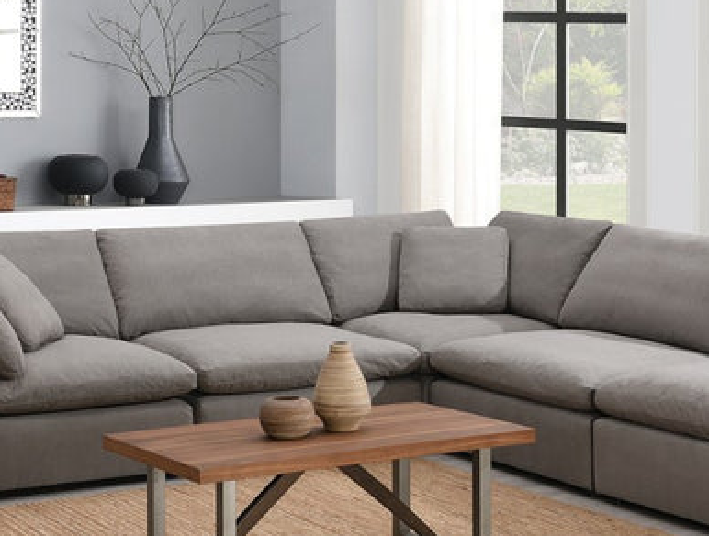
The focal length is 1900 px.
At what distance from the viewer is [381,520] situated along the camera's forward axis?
18.6 ft

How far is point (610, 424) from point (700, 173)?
7.74 ft

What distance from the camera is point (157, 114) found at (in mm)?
8699

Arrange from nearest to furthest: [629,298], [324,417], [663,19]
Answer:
[324,417]
[629,298]
[663,19]

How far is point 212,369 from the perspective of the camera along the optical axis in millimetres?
6243

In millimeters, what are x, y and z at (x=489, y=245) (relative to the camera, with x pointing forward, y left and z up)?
(7361, -521, 89)

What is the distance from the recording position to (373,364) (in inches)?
258

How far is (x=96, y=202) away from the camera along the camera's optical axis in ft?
28.6

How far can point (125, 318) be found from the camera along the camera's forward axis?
672 cm

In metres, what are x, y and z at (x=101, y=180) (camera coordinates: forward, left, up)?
(8.49, 1.13, 0.39)

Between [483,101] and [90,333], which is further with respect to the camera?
[483,101]

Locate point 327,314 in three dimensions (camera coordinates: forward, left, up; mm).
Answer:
(7128, 100, -176)

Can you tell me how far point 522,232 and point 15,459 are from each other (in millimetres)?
2370

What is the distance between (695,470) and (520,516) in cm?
55

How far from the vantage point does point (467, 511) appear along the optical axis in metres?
5.81

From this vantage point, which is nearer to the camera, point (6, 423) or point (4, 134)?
point (6, 423)

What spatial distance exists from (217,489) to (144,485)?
5.02ft

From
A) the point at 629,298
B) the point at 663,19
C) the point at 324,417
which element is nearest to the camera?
the point at 324,417

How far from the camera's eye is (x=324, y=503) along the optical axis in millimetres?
5881

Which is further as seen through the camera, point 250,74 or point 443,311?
point 250,74

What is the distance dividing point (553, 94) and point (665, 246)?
7.65 ft

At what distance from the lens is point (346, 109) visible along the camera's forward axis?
29.5 feet

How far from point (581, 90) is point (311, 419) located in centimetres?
414
